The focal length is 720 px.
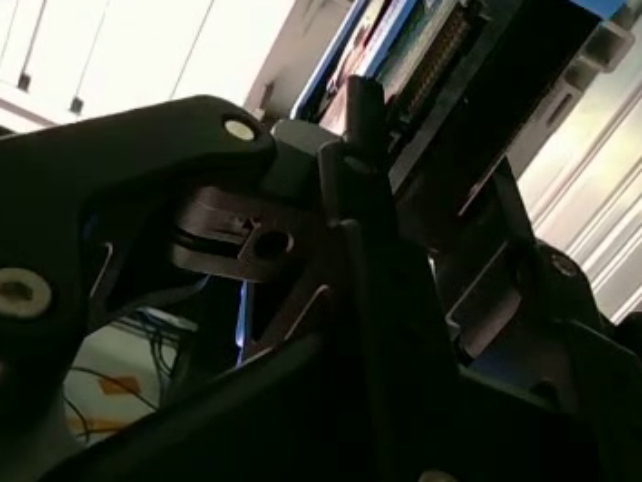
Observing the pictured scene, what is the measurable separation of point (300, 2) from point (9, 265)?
43.5cm

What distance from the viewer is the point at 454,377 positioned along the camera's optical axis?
8.3 centimetres

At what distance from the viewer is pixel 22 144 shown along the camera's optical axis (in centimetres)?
8.9

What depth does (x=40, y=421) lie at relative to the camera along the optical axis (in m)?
0.074

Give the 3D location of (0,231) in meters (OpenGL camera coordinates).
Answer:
(-0.034, 0.001, -0.077)

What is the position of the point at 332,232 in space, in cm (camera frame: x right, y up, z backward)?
(0.2, 0.1, -10.2)

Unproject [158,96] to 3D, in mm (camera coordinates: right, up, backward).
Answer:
(-119, 106, -531)

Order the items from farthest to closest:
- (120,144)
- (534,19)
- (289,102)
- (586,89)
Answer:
(289,102)
(586,89)
(534,19)
(120,144)

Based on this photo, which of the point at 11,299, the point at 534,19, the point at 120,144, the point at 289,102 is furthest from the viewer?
the point at 289,102

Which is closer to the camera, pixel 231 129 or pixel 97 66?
pixel 231 129

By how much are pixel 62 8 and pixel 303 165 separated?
443mm

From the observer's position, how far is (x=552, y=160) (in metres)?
0.537

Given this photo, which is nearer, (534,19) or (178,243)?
(178,243)

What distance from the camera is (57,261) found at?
77 mm

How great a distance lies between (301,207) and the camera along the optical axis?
0.367 feet

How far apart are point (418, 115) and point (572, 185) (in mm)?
442

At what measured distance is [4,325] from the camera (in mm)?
69

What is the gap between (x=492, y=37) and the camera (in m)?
0.132

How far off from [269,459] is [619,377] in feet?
0.166

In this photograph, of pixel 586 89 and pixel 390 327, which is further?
pixel 586 89

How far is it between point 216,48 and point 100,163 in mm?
434

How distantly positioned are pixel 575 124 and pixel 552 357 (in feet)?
1.502

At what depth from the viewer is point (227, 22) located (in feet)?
1.621
